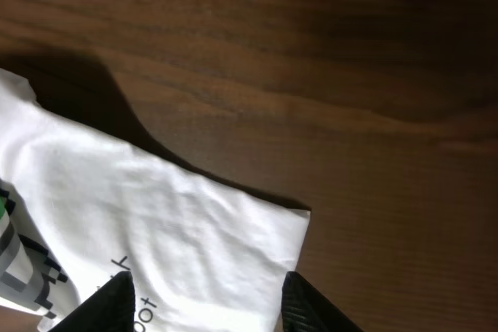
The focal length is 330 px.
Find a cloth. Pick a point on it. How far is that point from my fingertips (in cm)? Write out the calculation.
Where the fingertips would meet: at (207, 297), depth: about 9.5 cm
Cloth: at (38, 208), depth: about 23.3 cm
Forward = object depth - fingertip depth = 23.3 - 9.5 = 13.8 cm
Right of the fingertips: about -12.2 cm
Down from the fingertips: about -1.3 cm
Distance = sqrt(forward^2 + right^2 + down^2) = sqrt(13.8^2 + (-12.2)^2 + (-1.3)^2) = 18.5 cm
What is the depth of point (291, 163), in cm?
23.1
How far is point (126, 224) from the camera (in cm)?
24.8
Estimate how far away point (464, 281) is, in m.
0.231
